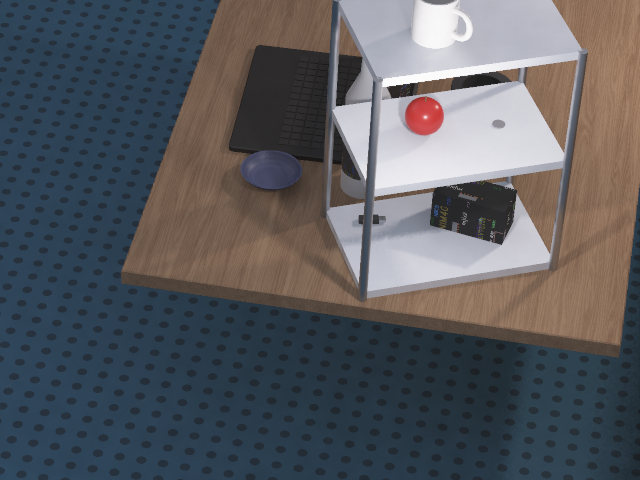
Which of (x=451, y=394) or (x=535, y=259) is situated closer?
(x=535, y=259)

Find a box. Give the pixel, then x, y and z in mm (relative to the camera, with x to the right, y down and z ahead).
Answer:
(474, 209), at (254, -50, 3949)

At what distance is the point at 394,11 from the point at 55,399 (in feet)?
3.99

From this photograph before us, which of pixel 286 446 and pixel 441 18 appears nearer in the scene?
pixel 441 18

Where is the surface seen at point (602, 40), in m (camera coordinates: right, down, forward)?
(0.524, -0.370, 4.459)

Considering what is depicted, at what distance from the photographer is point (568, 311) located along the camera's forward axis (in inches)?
152.75

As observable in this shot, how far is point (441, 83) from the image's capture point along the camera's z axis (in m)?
4.33

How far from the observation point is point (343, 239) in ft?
13.02

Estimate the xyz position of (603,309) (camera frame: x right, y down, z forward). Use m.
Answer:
(0.459, 0.112, 3.887)

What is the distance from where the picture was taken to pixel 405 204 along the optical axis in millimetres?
4045

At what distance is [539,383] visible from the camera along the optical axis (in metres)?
4.64

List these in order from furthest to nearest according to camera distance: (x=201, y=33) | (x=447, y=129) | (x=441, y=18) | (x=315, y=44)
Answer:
(x=201, y=33), (x=315, y=44), (x=447, y=129), (x=441, y=18)

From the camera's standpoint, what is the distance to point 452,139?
3.84 metres

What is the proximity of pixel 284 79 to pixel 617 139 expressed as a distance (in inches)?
23.72

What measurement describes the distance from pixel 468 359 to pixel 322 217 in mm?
760

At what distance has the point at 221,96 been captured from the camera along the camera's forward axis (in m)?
4.28

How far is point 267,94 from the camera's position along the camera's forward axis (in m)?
4.27

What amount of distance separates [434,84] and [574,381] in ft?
2.29
